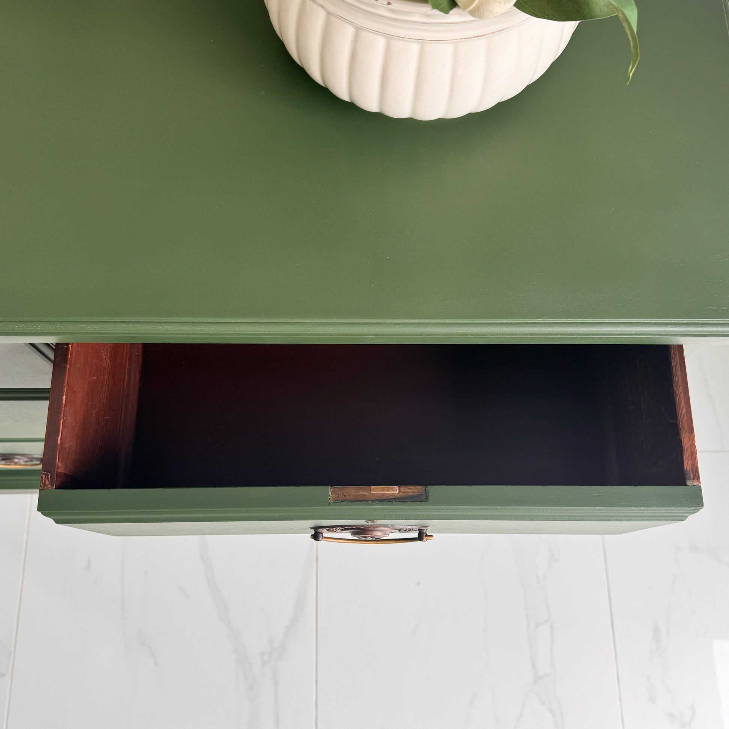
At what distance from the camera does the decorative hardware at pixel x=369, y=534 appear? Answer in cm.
Approximately 68.9 cm.

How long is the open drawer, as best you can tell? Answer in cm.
Approximately 54.2 cm.

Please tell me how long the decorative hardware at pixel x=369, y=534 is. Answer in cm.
Approximately 9.3 cm.

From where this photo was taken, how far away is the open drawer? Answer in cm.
Approximately 76.1 cm.

